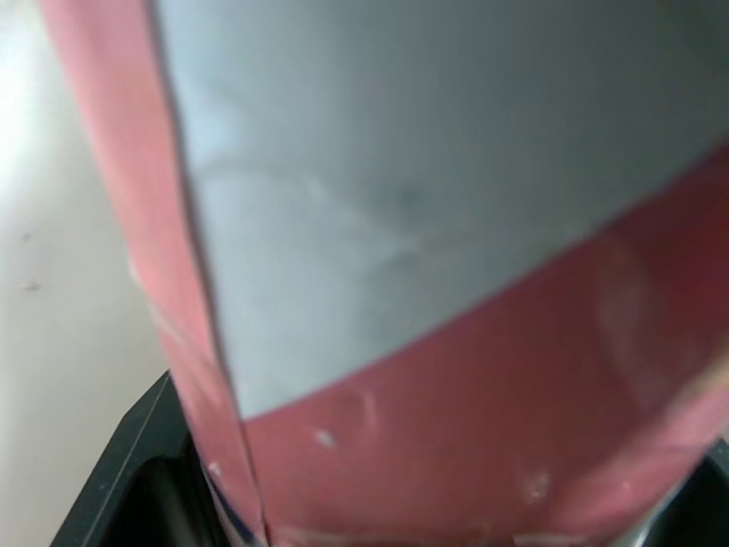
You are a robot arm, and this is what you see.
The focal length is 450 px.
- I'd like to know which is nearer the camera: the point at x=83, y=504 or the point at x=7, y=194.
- The point at x=83, y=504
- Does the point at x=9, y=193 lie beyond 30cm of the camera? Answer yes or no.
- No
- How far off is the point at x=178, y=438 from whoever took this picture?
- ~6.9cm
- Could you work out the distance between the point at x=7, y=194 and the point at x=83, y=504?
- ~12.3cm
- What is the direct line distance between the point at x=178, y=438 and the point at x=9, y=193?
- ~12.0cm
